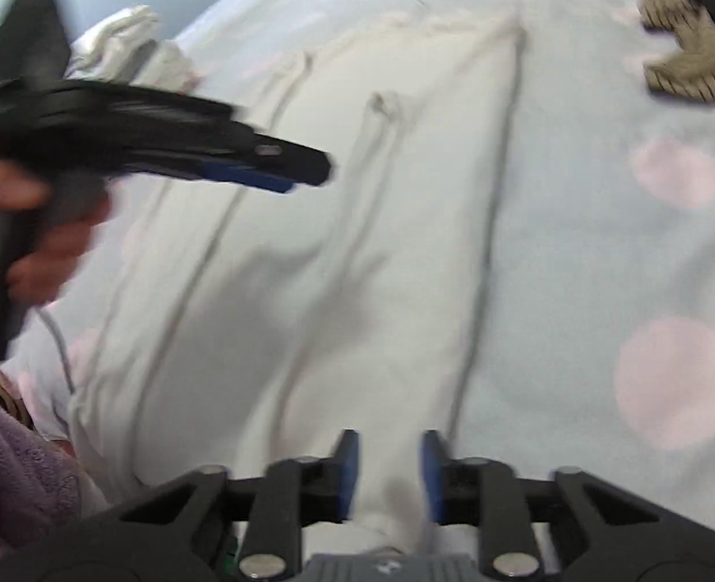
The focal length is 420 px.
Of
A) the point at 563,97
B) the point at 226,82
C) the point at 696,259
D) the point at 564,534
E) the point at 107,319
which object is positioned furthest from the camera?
the point at 226,82

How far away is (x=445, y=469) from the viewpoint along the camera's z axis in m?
0.09

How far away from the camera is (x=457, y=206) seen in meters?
0.26

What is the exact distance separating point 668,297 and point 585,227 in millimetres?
63

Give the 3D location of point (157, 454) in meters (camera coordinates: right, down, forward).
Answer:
(-0.139, 0.107, 0.256)

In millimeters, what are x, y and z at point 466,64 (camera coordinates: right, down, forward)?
(98, -217, 359)

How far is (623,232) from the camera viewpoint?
8.20 inches

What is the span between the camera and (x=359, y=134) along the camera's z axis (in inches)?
13.70

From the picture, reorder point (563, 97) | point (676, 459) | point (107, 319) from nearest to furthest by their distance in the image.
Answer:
point (676, 459), point (563, 97), point (107, 319)

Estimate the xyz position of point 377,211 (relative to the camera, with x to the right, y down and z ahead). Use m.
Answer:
(0.013, -0.053, 0.283)

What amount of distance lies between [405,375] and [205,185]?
306 mm

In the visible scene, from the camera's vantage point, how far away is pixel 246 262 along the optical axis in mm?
310

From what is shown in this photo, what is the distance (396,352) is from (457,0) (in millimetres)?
511

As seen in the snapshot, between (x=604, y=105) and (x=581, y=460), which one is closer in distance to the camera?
(x=581, y=460)

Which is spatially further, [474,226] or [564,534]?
[474,226]

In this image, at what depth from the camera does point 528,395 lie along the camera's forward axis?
0.19 metres

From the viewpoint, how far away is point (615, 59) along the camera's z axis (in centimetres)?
29.7

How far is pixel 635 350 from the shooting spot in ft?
0.57

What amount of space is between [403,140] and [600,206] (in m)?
0.16

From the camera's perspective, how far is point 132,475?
0.858ft

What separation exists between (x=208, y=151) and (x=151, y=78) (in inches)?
19.84

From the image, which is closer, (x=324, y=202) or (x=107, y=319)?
(x=324, y=202)

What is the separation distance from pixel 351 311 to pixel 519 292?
95 mm
